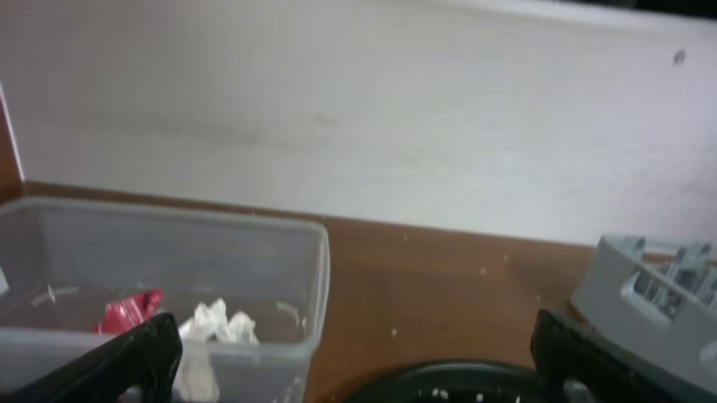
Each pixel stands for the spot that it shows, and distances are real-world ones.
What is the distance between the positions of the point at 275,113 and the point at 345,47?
152 millimetres

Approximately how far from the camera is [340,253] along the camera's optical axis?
1.760 ft

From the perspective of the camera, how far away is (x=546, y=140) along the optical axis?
0.601 metres

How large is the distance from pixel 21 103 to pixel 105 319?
1.545 feet

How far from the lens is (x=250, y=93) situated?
575 mm

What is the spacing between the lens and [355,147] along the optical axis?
0.607m

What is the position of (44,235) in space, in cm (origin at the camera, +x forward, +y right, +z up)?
(37.5, -32.9, -3.4)

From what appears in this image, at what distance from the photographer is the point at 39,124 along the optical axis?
1.952ft

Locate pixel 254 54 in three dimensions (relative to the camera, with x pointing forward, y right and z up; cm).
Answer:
(55.3, -16.0, 22.7)

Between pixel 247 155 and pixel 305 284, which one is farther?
pixel 247 155

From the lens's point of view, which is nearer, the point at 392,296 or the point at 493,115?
the point at 392,296

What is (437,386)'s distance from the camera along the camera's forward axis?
0.328 m

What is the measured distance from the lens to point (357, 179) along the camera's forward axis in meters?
0.629

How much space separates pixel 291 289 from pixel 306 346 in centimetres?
18.6

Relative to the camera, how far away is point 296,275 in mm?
409

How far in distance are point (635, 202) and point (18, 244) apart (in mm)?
879

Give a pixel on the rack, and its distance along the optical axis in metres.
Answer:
(633,274), 0.413 metres

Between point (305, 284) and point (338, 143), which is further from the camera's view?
point (338, 143)
